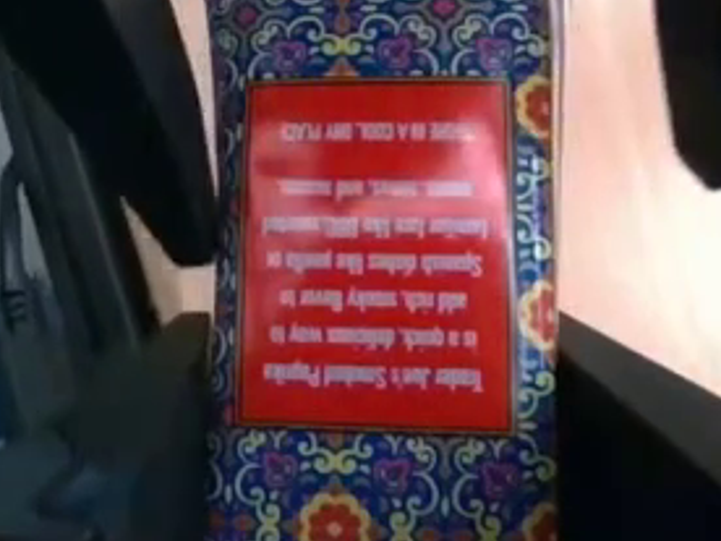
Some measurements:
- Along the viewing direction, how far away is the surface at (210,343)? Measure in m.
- 0.096 m
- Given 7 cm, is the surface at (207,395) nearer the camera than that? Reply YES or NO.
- NO
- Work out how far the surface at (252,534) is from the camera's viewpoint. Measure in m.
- 0.093 m
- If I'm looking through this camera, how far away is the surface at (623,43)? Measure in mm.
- 203 mm
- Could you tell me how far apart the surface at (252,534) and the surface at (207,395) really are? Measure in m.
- 0.016 m
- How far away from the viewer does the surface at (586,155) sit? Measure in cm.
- 20.4 cm
